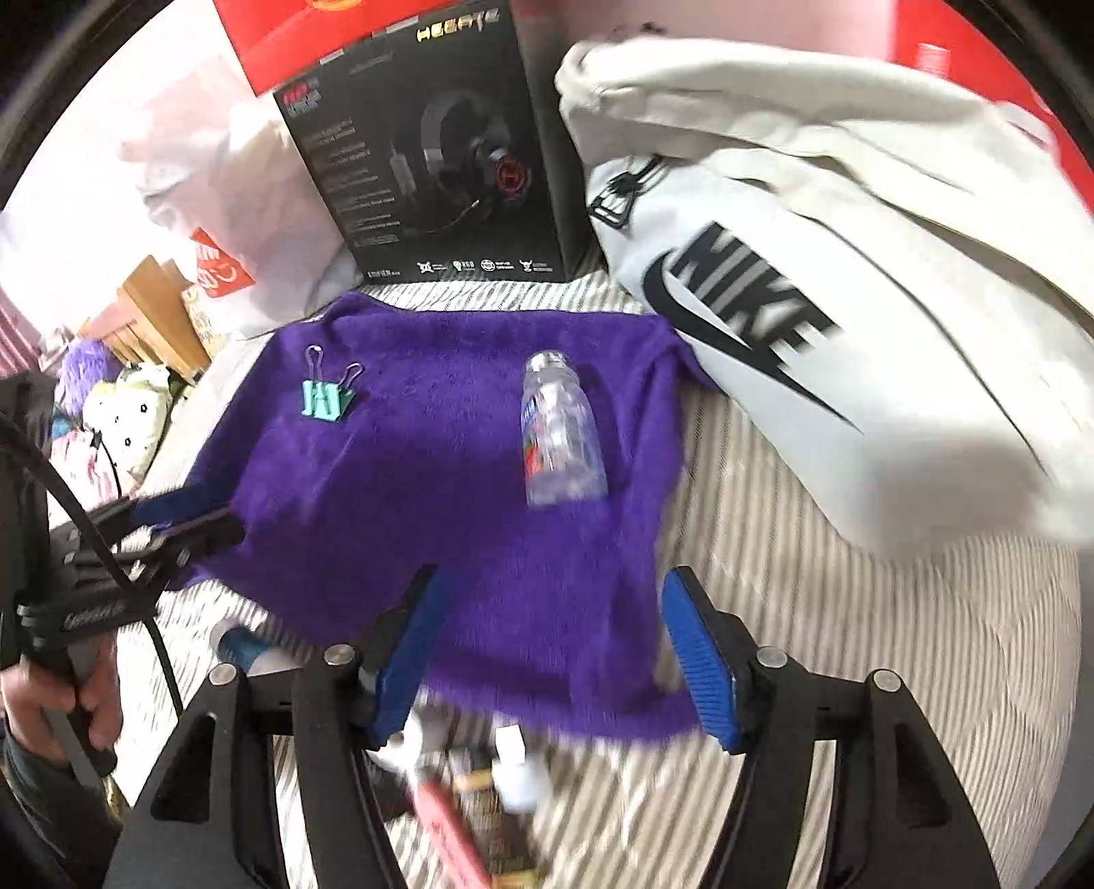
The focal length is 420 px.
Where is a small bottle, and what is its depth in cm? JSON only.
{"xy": [564, 464], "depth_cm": 18.5}
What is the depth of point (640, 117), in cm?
15.4
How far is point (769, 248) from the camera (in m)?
0.146
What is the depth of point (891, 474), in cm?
12.7
